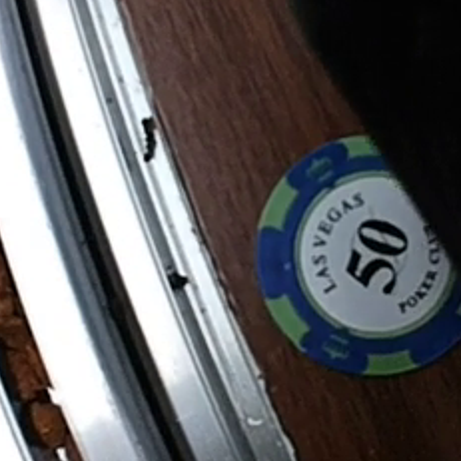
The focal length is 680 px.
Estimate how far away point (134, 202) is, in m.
0.11
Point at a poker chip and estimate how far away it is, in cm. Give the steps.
Position in the image: (360, 282)
Edges: (284, 175), (417, 367)
Size in the image = sqrt((417 - 284)^2 + (367 - 175)^2) = 234 px
Physical size ≈ 3.9 cm
Distance = focal length * physical size / size in the image = 680 * 3.9 / 234 = 11.3 cm
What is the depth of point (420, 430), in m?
0.11
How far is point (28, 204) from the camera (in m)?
0.10
